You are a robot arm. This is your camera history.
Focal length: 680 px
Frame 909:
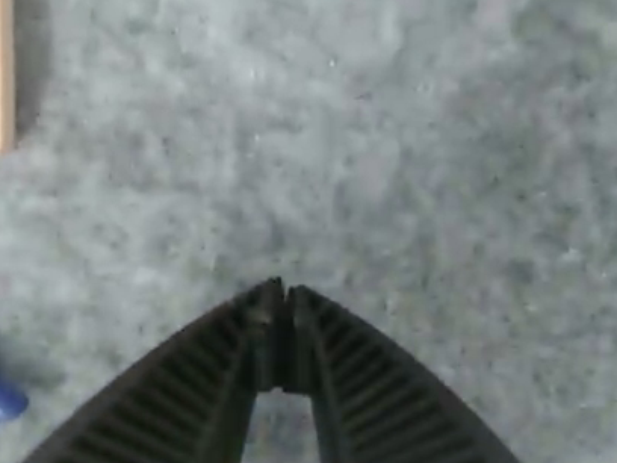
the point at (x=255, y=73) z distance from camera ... 0.13 meters
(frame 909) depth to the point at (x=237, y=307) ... 0.12 meters
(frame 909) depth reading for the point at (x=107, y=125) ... 0.13 meters
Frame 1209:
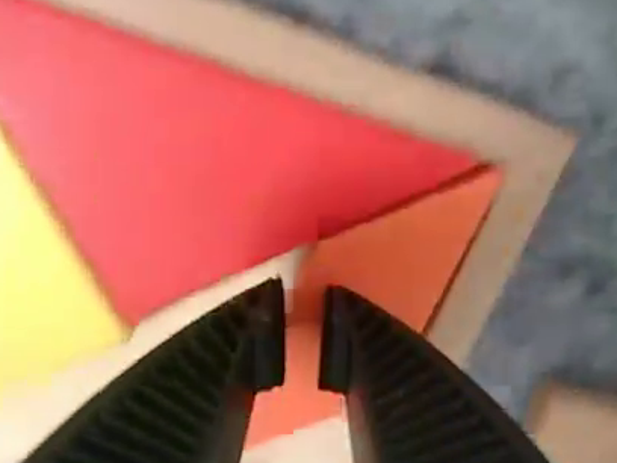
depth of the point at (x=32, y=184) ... 0.13 meters
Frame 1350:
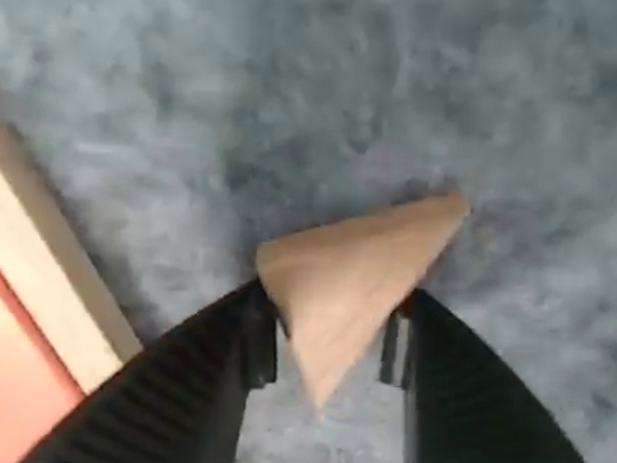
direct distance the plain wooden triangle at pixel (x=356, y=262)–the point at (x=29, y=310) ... 0.06 meters
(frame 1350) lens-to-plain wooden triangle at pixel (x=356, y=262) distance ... 0.12 meters
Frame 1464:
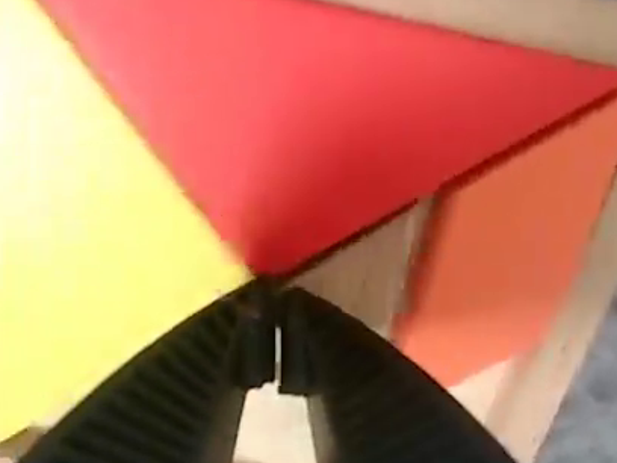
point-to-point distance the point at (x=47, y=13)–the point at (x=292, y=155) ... 0.05 meters
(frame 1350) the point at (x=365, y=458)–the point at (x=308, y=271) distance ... 0.07 meters
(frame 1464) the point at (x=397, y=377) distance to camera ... 0.10 meters
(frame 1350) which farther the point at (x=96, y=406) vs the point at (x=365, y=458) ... The point at (x=365, y=458)
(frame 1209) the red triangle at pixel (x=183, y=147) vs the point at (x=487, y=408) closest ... The point at (x=487, y=408)
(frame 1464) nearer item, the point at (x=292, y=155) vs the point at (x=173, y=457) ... The point at (x=173, y=457)
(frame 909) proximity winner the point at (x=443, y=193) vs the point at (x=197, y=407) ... The point at (x=197, y=407)
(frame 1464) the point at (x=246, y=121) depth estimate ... 0.12 meters
